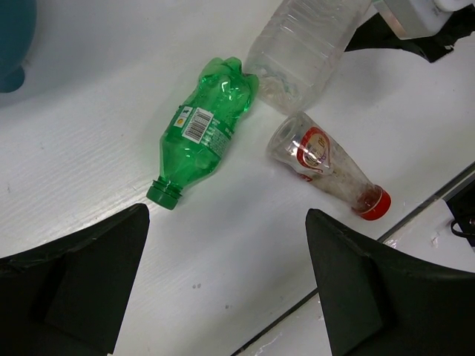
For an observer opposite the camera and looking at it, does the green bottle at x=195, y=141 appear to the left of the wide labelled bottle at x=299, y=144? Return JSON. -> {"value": "no"}
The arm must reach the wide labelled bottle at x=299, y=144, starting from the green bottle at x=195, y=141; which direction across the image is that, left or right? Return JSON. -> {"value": "right"}
